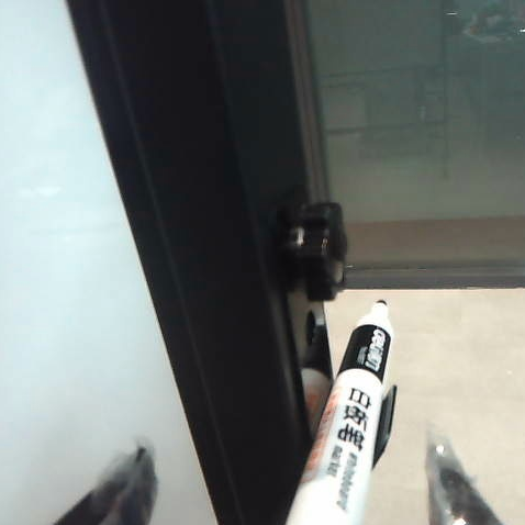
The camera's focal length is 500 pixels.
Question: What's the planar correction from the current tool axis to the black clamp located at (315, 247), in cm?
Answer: The sideways and vertical offset from the gripper's axis to the black clamp located at (315, 247) is 0.4 cm to the right and 2.9 cm up.

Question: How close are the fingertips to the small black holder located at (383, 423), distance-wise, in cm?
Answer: The fingertips are 4.1 cm from the small black holder located at (383, 423).

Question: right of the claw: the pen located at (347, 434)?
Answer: Yes.

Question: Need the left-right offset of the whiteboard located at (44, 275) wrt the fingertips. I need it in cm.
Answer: I'd say 6.6 cm to the left.

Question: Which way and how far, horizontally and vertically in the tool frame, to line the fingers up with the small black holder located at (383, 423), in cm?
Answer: To center the small black holder located at (383, 423) on the tool axis, the gripper moves 2.1 cm to the right and 2.2 cm down.

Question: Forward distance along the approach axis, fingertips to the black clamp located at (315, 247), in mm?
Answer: The black clamp located at (315, 247): 29 mm.

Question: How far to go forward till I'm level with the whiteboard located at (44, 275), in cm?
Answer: The whiteboard located at (44, 275) is 4.4 cm ahead.

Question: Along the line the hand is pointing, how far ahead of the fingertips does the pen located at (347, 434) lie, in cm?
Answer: 1.8 cm in the pointing direction.

